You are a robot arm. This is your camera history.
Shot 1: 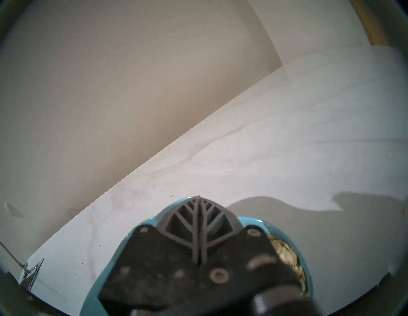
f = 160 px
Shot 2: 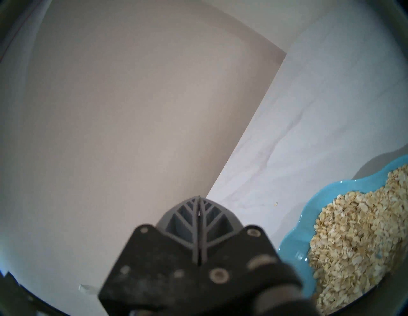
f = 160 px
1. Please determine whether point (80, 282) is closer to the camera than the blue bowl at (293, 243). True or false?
False
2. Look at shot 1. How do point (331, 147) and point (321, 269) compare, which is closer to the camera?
Point (321, 269)
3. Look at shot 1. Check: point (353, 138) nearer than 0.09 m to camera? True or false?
False
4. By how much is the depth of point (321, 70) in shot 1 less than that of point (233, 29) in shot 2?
0.443 m
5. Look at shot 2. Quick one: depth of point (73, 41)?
0.721 m
